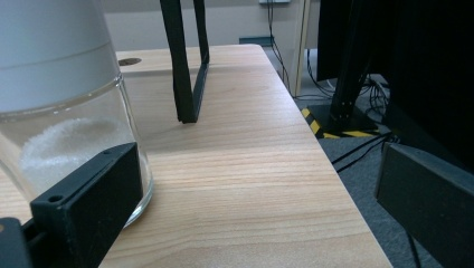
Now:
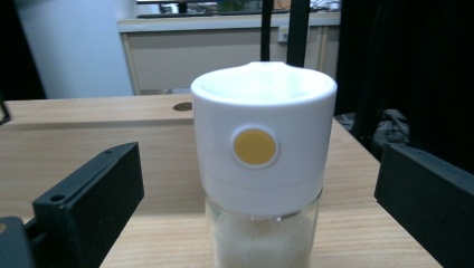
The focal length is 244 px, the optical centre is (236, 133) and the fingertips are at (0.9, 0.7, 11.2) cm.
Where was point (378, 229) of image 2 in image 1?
[259, 165]
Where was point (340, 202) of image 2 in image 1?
[233, 142]
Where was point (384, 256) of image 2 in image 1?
[248, 189]
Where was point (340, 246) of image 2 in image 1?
[209, 181]
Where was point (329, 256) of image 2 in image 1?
[191, 190]
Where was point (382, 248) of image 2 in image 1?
[253, 182]
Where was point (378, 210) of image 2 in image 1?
[270, 149]
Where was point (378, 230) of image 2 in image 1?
[258, 166]
